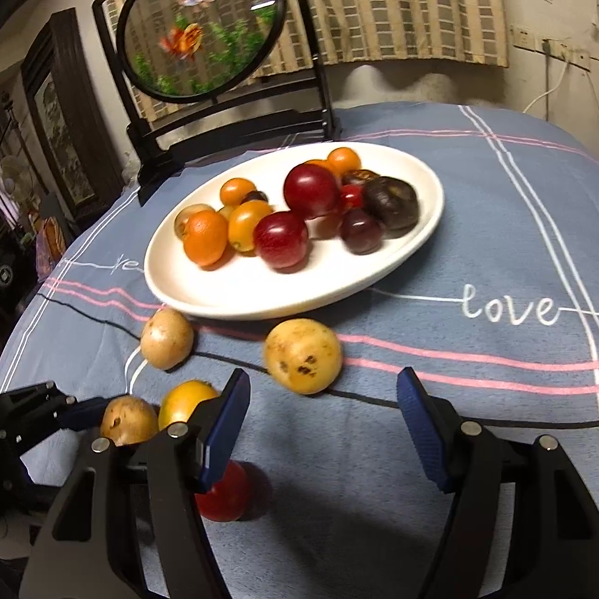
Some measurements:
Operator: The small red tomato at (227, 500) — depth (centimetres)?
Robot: roughly 9.5 centimetres
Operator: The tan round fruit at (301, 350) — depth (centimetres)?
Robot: roughly 12.8 centimetres
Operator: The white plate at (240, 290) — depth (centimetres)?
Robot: roughly 19.7 centimetres
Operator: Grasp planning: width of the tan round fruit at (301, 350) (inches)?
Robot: roughly 1.5 inches
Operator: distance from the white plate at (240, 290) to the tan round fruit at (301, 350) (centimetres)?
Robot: roughly 9.1 centimetres
